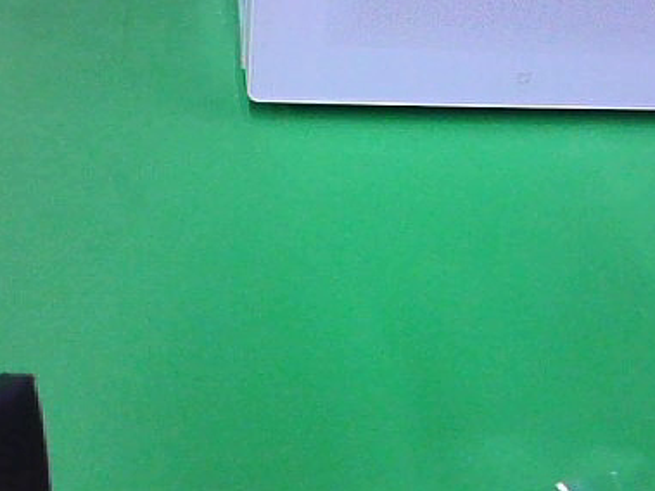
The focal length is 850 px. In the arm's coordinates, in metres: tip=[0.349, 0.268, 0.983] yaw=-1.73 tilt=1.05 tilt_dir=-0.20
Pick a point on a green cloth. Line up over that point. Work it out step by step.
Green cloth: pixel (327, 339)
Where the gripper would land: below the image
Error right in the image ≈ 0.006 m
Error up in the image ≈ 0.158 m
Image right, in the arm's axes = (cos(yaw), sin(yaw)) = (cos(-1.73), sin(-1.73)) = (-0.159, -0.987)
Image up, in the arm's axes = (-sin(yaw), cos(yaw)) = (0.987, -0.159)
Move = error right × image right + error up × image up = 0.006 × (-0.159, -0.987) + 0.158 × (0.987, -0.159) = (0.155, -0.031) m
Goal = tip + move = (0.349, 0.268) + (0.155, -0.031) = (0.504, 0.237) m
Length of the move = √(0.155² + (-0.031)²) = 0.158 m
Lined up to begin with (within 0.02 m)? 0.158 ≥ 0.02, so no
